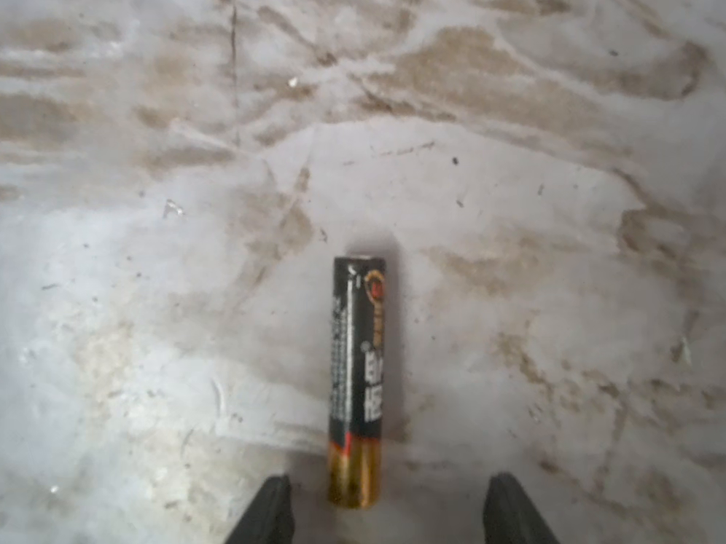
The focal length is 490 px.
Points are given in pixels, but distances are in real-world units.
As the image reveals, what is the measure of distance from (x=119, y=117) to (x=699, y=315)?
0.410 feet

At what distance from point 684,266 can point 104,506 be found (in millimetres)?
125

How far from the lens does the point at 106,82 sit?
0.100 meters

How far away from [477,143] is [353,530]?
77mm

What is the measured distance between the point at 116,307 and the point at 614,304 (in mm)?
101

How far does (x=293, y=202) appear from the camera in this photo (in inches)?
3.95

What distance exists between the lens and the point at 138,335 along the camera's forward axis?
0.103 m

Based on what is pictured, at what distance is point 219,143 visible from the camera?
0.100 metres

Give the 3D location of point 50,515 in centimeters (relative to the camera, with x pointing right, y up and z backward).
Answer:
(-6.1, -4.4, -10.6)

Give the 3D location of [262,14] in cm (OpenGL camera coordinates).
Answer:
(-2.1, 5.0, -9.8)

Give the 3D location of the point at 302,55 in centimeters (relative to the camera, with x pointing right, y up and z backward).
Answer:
(-1.2, 4.2, -9.8)

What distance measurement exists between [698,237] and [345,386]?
78 mm

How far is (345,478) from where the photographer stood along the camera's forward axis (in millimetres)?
95

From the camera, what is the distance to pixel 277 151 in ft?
0.327

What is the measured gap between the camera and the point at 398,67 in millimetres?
98

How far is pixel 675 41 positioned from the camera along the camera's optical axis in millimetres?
96

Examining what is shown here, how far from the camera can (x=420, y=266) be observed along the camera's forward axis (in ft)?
0.329
